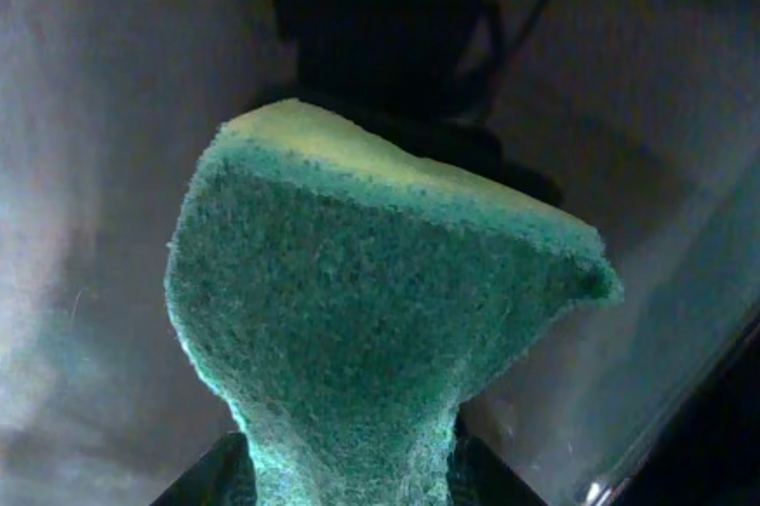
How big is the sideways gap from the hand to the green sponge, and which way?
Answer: Right 0.4 cm.
